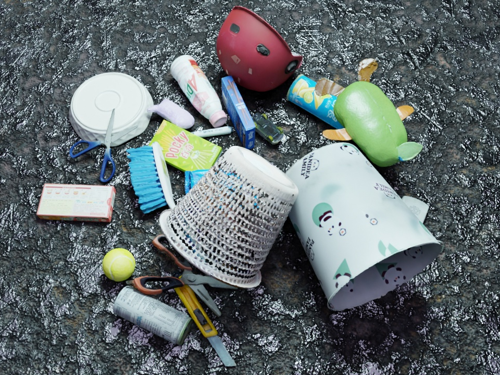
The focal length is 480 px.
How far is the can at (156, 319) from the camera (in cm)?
90.9
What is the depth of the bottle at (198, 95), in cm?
115.1
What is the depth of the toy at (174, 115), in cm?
113.1
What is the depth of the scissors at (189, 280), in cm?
95.2
